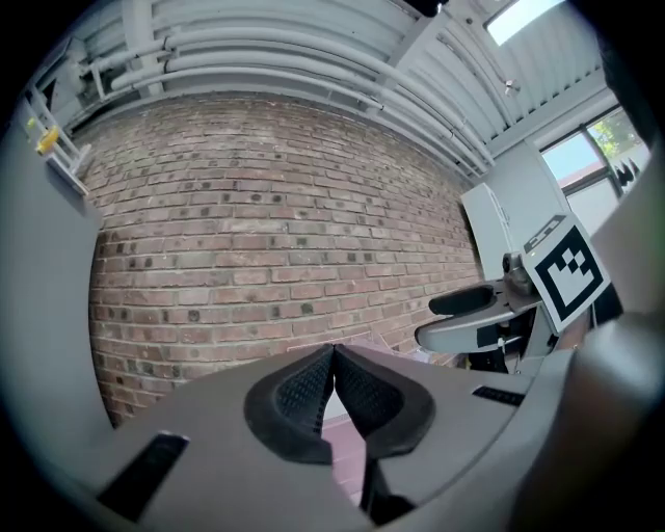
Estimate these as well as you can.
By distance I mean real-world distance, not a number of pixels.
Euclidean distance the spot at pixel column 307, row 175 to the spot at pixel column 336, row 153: 27 cm
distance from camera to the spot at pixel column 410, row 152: 112 cm
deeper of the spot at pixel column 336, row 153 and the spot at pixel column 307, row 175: The spot at pixel column 336, row 153
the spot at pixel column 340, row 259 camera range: 61 cm
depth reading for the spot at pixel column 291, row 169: 62 cm
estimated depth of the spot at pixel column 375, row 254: 68 cm
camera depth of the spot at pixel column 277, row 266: 51 cm
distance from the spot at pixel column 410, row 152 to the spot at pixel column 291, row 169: 116 cm
